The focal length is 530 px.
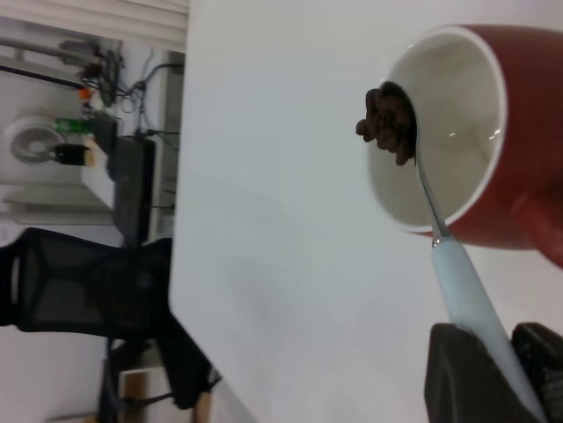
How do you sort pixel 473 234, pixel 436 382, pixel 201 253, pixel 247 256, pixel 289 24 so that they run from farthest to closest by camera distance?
pixel 201 253 > pixel 247 256 > pixel 289 24 > pixel 473 234 > pixel 436 382

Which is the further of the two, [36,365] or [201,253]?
[36,365]

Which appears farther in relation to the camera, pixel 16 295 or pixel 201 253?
pixel 16 295

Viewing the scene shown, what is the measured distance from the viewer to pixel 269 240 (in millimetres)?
530

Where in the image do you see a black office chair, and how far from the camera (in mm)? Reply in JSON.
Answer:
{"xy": [79, 282], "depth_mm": 1633}

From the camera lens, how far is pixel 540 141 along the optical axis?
0.585 ft

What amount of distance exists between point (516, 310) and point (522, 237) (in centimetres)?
9.4

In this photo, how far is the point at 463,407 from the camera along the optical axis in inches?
3.50

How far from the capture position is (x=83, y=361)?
8.845 ft

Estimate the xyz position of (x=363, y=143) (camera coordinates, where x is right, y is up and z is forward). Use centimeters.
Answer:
(6.3, 5.4, 39.2)

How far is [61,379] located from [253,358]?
2.44 metres

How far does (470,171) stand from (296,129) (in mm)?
265

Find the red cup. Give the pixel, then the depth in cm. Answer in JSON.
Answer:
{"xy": [519, 114], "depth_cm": 17.5}

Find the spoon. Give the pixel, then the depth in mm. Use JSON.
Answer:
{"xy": [463, 292], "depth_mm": 132}

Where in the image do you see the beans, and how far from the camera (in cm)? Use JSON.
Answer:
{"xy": [389, 123], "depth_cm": 19.4}

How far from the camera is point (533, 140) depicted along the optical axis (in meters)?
0.18

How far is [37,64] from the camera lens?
1.54 metres

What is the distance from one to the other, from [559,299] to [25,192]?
8.835ft

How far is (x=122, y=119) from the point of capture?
5.196 ft

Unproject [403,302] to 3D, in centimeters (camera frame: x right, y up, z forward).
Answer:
(8.2, -5.6, 35.0)

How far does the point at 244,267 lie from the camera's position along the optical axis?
1.918ft
